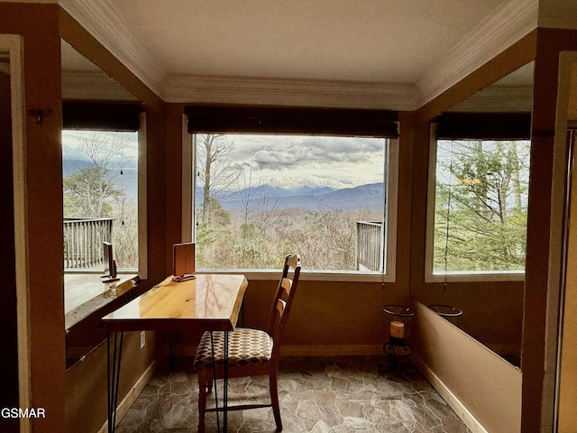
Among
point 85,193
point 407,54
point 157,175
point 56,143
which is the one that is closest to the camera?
point 56,143

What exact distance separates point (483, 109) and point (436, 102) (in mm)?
652

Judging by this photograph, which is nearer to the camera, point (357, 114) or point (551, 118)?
point (551, 118)

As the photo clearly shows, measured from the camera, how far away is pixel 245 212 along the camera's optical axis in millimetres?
3152

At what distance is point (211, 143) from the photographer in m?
3.08

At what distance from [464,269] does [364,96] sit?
170cm

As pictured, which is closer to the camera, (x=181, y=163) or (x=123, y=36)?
(x=123, y=36)

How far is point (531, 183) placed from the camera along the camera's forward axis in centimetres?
169

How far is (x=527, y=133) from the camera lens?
5.60 feet

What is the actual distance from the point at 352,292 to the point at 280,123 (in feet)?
5.54

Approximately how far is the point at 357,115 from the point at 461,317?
6.05 feet

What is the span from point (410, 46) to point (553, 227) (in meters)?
1.43

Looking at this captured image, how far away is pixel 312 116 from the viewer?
2998 millimetres

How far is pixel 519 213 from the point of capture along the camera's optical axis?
5.80ft

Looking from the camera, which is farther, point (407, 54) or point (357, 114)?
point (357, 114)

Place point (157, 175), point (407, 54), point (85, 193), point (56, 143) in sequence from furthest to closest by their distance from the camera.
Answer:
point (157, 175) > point (407, 54) > point (85, 193) > point (56, 143)

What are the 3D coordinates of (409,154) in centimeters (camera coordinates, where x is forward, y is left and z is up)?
(308, -112, 57)

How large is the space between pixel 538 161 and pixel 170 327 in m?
2.02

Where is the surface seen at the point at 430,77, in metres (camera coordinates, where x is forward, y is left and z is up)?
(2.67, -1.14, 1.12)

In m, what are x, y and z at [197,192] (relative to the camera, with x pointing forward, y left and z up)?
(3.10, 0.84, 0.22)

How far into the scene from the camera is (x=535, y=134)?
5.48 ft

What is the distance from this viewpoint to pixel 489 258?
2021 millimetres

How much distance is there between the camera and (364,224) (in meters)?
3.22
